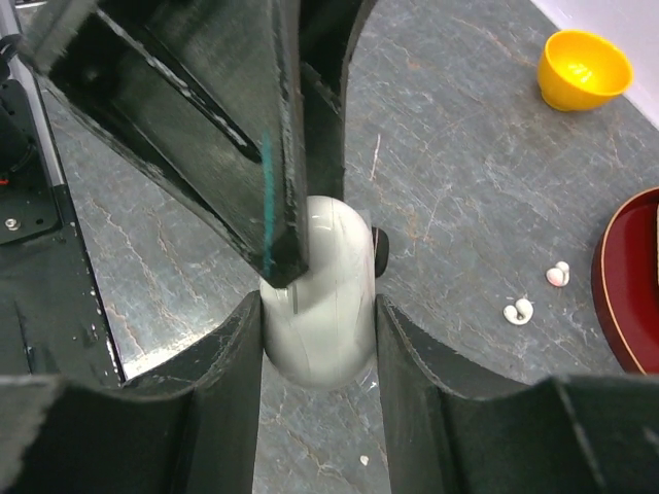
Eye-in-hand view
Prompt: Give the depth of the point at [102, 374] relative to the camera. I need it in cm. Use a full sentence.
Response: The photo places the point at [102, 374] at a depth of 32.8 centimeters.

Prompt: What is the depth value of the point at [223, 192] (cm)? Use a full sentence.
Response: In camera coordinates, the point at [223, 192] has a depth of 10.9 centimeters.

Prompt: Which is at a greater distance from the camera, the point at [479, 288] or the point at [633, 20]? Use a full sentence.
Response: Comparing the point at [633, 20] and the point at [479, 288], the more distant object is the point at [633, 20].

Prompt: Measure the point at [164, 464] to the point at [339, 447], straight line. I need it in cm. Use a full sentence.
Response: distance from the point at [164, 464] to the point at [339, 447] is roughly 30.2 centimeters

